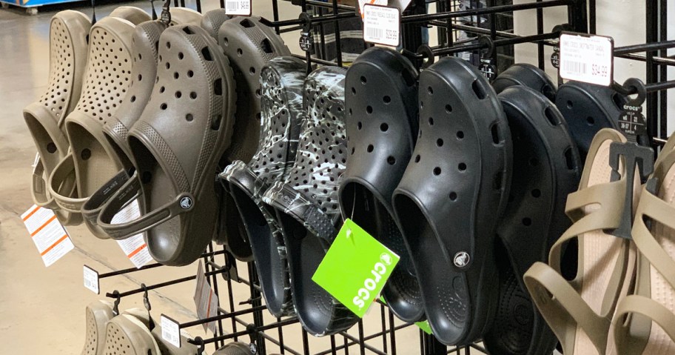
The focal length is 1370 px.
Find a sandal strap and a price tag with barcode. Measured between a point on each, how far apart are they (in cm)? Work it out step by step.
Sandal strap: at (593, 218), depth ~ 115.6 cm
Price tag with barcode: at (587, 58), depth ~ 117.5 cm
Offset in the image plane ~ 13.6 cm
Depth offset = 117.5 - 115.6 = 1.9 cm
Straight-line distance = sqrt(offset in the image plane**2 + depth offset**2) = sqrt(13.6**2 + 1.9**2) = 13.7 cm
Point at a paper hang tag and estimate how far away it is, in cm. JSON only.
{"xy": [355, 268], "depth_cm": 138.3}
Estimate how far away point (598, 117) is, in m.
1.275
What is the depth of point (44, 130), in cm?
190.5
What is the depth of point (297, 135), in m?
1.545
